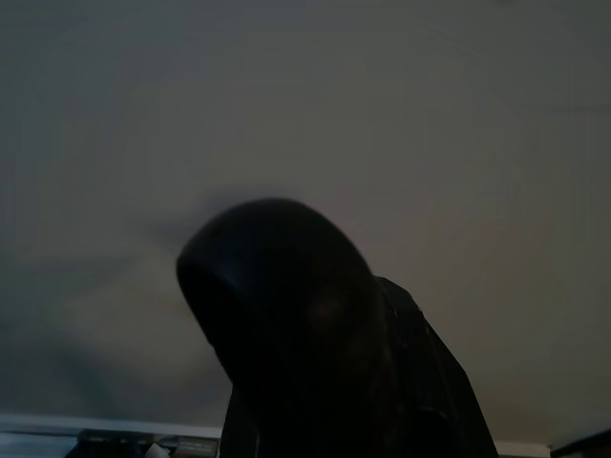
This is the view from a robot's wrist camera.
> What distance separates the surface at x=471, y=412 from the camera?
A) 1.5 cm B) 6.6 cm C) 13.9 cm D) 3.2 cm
B
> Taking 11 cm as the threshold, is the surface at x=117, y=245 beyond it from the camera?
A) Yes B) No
A
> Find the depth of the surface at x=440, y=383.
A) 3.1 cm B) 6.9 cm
B
